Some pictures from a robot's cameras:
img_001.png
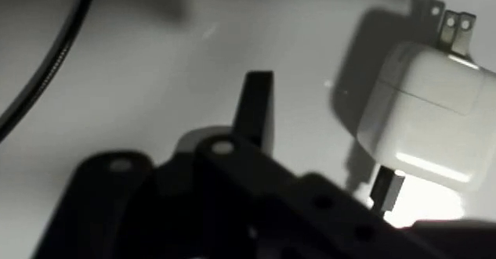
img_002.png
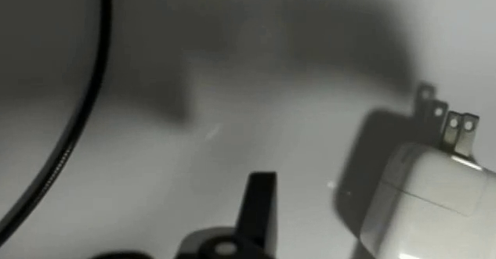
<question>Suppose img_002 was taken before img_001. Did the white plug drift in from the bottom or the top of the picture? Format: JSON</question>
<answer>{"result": "the bottom"}</answer>
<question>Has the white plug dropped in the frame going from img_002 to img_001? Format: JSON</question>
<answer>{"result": "no"}</answer>
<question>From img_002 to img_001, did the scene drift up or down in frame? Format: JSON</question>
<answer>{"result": "up"}</answer>
